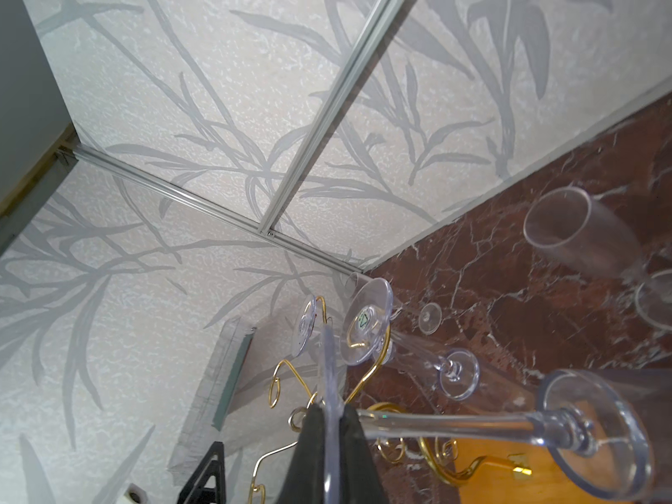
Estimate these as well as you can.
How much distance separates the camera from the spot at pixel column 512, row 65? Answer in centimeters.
Somewhere near 45.3cm.

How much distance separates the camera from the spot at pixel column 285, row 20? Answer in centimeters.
Somewhere near 45.7cm.

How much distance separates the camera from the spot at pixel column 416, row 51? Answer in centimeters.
Somewhere near 46.1cm.

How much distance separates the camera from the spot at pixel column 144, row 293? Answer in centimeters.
Somewhere near 76.8cm.

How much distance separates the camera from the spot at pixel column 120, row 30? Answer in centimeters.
Somewhere near 51.0cm.

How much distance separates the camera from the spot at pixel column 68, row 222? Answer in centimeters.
Somewhere near 74.0cm.

